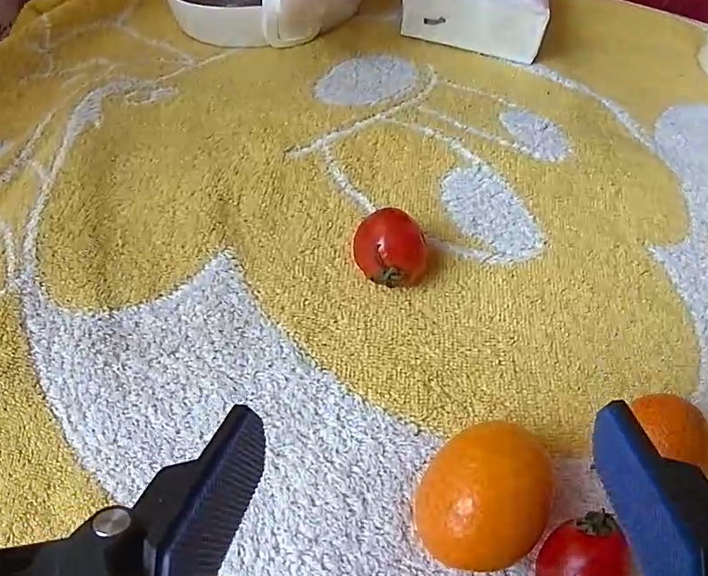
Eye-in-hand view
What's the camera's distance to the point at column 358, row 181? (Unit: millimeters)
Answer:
242 millimeters.
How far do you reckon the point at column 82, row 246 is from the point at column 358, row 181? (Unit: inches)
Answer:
5.0 inches.
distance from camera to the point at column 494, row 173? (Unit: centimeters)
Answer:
24.5 centimeters.
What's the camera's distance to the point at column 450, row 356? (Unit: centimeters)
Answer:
19.3 centimeters.
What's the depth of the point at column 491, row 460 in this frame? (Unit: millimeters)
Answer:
136 millimeters.
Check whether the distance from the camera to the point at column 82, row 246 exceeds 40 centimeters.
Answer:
No.
